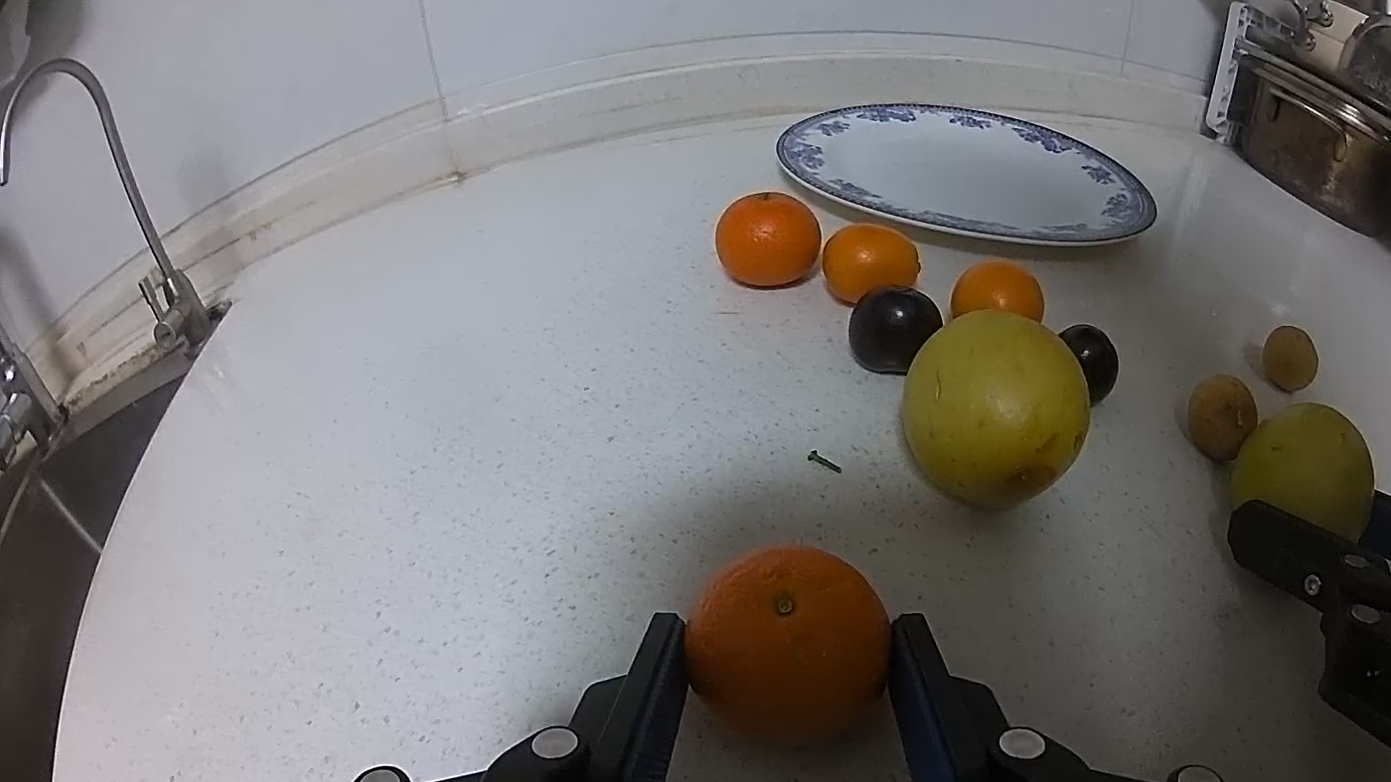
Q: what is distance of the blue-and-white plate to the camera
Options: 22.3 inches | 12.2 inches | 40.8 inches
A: 12.2 inches
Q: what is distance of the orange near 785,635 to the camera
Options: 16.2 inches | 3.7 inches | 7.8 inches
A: 3.7 inches
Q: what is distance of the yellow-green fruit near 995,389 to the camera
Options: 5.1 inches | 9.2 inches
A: 5.1 inches
